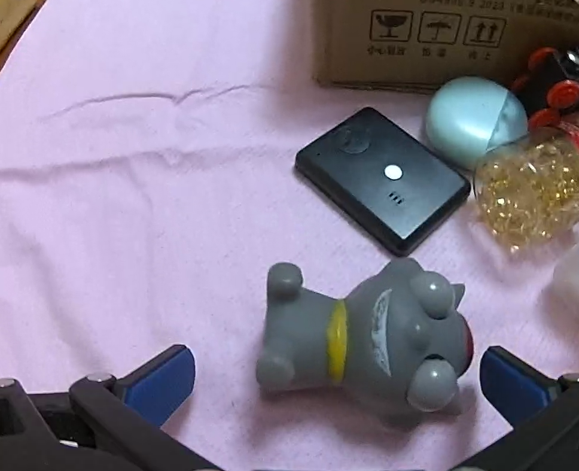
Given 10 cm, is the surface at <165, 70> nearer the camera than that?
no

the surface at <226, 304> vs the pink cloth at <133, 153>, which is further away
pink cloth at <133, 153>

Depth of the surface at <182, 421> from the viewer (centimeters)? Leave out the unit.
15.0

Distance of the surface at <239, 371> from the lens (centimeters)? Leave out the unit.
16.0

